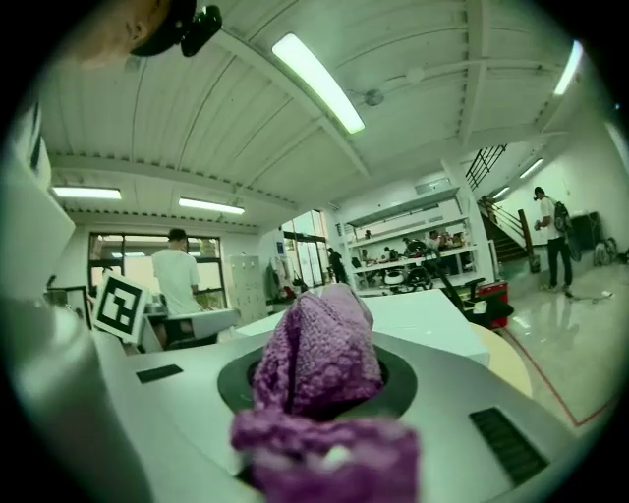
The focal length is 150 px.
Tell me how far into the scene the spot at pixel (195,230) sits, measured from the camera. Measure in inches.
131.2 in.

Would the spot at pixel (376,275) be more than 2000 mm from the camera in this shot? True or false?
True.

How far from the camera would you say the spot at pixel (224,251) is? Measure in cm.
388.5 cm.

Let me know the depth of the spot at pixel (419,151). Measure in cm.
204.3 cm.

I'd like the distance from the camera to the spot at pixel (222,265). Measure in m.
3.845 m.

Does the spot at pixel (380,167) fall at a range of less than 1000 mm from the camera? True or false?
False.

